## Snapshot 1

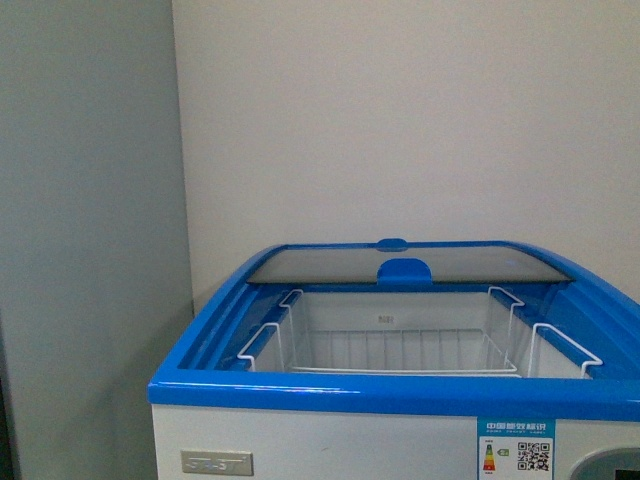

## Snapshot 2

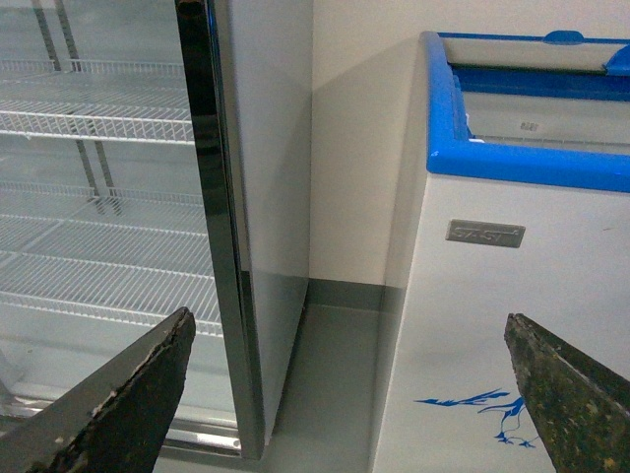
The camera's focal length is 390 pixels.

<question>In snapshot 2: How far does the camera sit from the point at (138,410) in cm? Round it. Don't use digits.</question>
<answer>Seven centimetres.</answer>
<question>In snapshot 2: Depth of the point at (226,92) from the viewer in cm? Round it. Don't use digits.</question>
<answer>Thirty-eight centimetres.</answer>
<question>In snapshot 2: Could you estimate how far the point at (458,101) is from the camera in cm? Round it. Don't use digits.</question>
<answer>Forty-four centimetres.</answer>
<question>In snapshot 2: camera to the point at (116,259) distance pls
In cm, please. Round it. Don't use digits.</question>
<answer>Seventy-seven centimetres.</answer>
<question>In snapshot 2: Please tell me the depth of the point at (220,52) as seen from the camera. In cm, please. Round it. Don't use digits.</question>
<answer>Thirty-six centimetres.</answer>
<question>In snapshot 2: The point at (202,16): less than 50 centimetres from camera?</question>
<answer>Yes.</answer>
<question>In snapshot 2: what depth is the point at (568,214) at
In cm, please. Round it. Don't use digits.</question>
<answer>Thirty-five centimetres.</answer>
